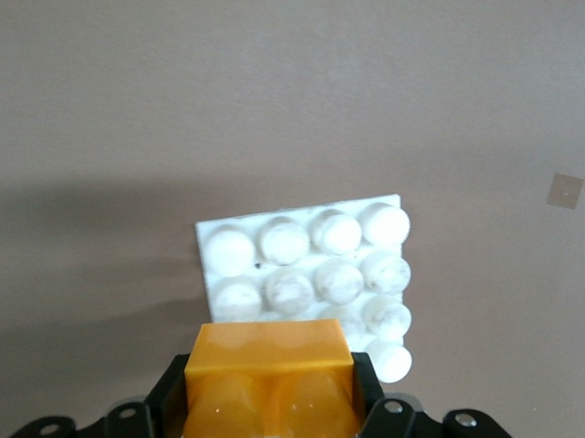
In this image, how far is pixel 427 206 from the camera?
256 mm

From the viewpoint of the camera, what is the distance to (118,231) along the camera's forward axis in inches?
8.36

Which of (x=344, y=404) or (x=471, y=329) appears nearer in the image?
(x=344, y=404)

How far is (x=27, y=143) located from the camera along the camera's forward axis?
0.634 ft

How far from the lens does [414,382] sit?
285mm

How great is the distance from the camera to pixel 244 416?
12.1 centimetres

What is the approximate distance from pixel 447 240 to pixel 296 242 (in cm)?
11.9

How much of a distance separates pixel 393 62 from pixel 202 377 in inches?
7.96

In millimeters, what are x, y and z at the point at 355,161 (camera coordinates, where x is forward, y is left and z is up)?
(237, -40, 36)

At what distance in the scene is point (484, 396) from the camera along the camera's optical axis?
30.6cm

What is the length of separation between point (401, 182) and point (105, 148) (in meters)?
0.178

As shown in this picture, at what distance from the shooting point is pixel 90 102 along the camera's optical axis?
0.644ft

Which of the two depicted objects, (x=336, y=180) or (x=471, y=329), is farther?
(x=471, y=329)

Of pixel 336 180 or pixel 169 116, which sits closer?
pixel 169 116

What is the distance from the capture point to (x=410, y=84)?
0.235 meters

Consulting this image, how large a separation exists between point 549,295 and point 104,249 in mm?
329

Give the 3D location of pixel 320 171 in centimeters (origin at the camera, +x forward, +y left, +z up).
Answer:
(23.3, -1.7, 2.9)
